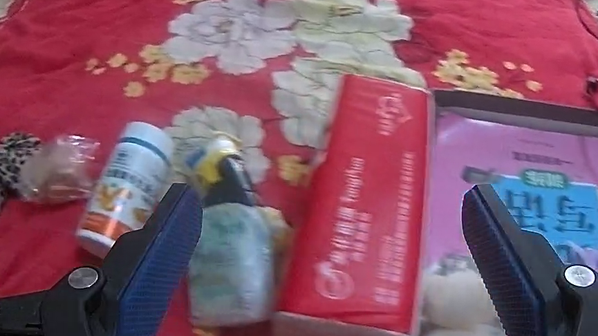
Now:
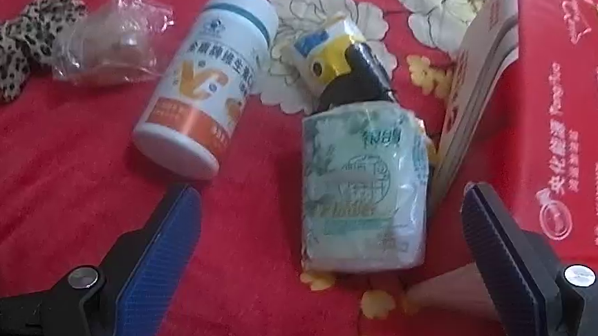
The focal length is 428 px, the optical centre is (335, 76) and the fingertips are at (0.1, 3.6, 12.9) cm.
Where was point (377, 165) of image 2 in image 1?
[229, 249]
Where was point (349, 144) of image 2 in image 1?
[211, 234]
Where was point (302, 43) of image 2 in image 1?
[190, 159]
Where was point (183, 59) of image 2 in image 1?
[103, 182]
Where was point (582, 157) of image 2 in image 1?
[372, 233]
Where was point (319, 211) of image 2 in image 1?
[198, 282]
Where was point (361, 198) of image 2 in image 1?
[221, 272]
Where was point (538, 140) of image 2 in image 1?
[328, 224]
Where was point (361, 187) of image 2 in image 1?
[220, 265]
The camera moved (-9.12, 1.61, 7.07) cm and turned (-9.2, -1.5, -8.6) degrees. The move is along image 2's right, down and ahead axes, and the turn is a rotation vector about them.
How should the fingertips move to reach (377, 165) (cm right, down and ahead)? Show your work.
In image 1: (229, 249)
Lens distortion: too large to triangulate
Depth by eye ≈ 19.2 cm
Right of the camera = (x - centre x) × depth / focal length = (377 - 335) × 19.2 / 428 = 1.9 cm
Down from the camera = (y - centre y) × depth / focal length = (165 - 76) × 19.2 / 428 = 4.0 cm
Offset = (right, down, depth) - fingertips = (1.9, 4.0, 19.2) - (0.1, 3.6, 12.9) = (1.8, 0.4, 6.3) cm
Would the fingertips close on that exact spot? no
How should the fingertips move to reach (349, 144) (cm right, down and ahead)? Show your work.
In image 1: (211, 234)
Lens distortion: too large to triangulate
Depth by eye ≈ 19.7 cm
Right of the camera = (x - centre x) × depth / focal length = (349 - 335) × 19.7 / 428 = 0.6 cm
Down from the camera = (y - centre y) × depth / focal length = (144 - 76) × 19.7 / 428 = 3.1 cm
Offset = (right, down, depth) - fingertips = (0.6, 3.1, 19.7) - (0.1, 3.6, 12.9) = (0.5, -0.5, 6.8) cm
Would the fingertips close on that exact spot? no
